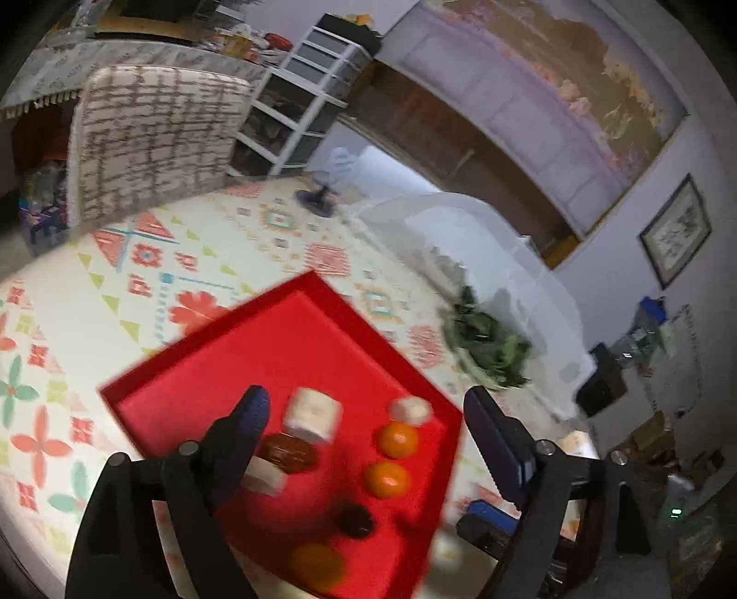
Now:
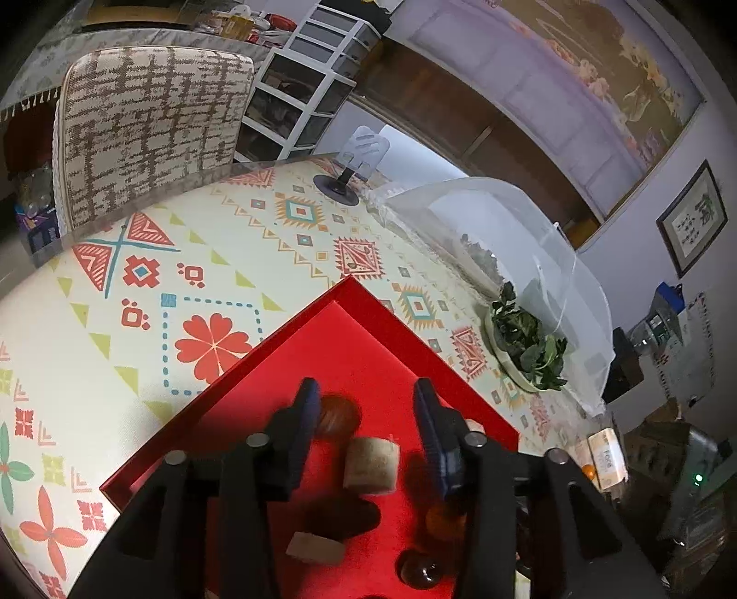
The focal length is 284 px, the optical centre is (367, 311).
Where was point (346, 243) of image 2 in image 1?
[318, 247]
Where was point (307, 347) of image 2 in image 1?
[273, 323]
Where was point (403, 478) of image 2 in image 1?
[344, 435]
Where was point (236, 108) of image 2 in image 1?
[231, 126]
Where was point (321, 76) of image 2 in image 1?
[313, 97]
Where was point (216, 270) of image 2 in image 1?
[207, 260]
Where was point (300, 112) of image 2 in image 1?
[291, 131]
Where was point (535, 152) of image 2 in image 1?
[517, 173]
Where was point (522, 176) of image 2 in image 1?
[504, 196]
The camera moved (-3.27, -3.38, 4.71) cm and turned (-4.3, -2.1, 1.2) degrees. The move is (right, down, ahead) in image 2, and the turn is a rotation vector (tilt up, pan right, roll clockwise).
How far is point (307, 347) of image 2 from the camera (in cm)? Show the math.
Same point in image 1: (273, 323)
Lens distortion: small
With the camera's turn undone = (273, 323) rotated by (4.3, 2.1, -1.2) degrees = (285, 303)
Disparity in y = 303 - 347 = -44 px
Pixels from centre = 303 - 311 = -8 px
Depth = (focal length * move down - pixels from centre * move ahead) / disparity = (284 * (-3.38) - (-8) * 4.71) / (-44) = (-959.92 - (-37.68)) / (-44) = -922.24 / (-44) = 21.0 cm
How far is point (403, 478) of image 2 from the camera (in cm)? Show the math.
Same point in image 1: (344, 435)
Lens distortion: too large to triangulate
Depth ~ 18.3 cm
